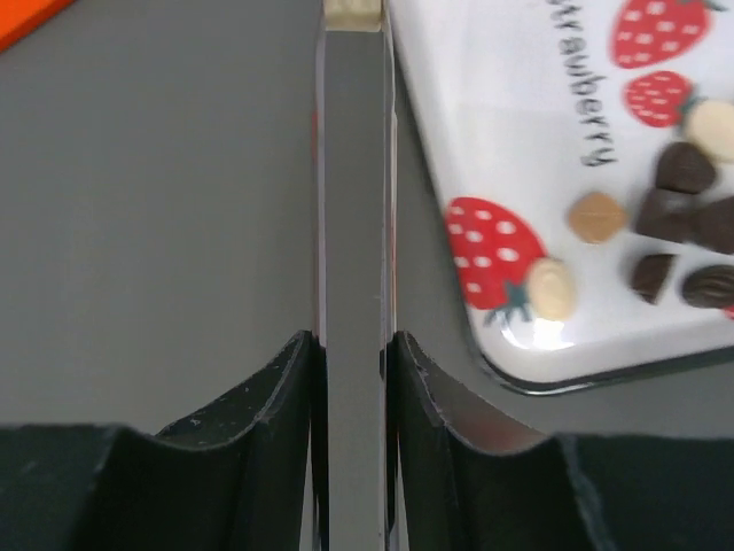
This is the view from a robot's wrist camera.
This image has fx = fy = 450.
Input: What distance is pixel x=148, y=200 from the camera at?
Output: 32.4 cm
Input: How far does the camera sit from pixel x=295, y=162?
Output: 30.1 cm
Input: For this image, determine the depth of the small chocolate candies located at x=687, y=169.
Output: 24.4 cm
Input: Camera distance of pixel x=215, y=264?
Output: 31.5 cm
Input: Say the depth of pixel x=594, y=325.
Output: 26.6 cm
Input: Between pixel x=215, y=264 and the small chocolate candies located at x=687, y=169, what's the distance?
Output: 29.6 cm
